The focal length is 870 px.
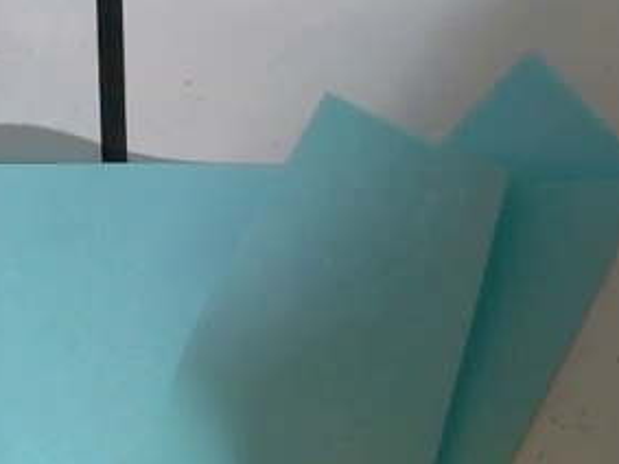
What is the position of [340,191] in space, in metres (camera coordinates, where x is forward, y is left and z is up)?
(0.081, -0.003, 0.004)

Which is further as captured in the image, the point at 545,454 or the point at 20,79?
the point at 20,79

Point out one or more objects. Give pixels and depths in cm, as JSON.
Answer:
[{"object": "paper", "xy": [254, 346], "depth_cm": 8.8}]

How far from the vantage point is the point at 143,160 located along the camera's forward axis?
0.094 meters

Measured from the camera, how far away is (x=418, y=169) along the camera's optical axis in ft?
0.252

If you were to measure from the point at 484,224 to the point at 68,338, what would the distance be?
0.172 ft

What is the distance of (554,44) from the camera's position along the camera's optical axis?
0.230 ft

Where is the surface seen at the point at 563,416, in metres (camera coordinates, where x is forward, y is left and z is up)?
(0.073, -0.021, -0.015)

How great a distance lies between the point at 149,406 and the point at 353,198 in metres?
0.035

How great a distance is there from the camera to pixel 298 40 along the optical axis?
8.2 centimetres

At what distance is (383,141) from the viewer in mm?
78

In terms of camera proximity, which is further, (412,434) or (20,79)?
(20,79)

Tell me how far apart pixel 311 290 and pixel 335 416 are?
1.3cm

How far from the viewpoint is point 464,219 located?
7.5cm

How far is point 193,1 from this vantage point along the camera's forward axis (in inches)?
3.45

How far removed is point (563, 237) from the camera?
0.235 ft

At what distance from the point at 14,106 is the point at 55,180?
1.2cm
